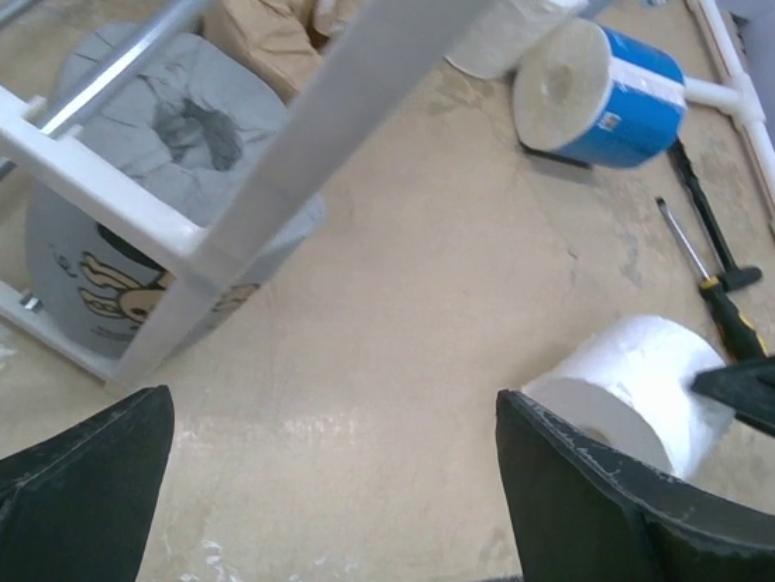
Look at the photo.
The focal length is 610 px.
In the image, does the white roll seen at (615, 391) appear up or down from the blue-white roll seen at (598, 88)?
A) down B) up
A
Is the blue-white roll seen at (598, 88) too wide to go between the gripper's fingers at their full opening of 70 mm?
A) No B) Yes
B
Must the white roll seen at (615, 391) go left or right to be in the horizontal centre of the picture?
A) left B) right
A
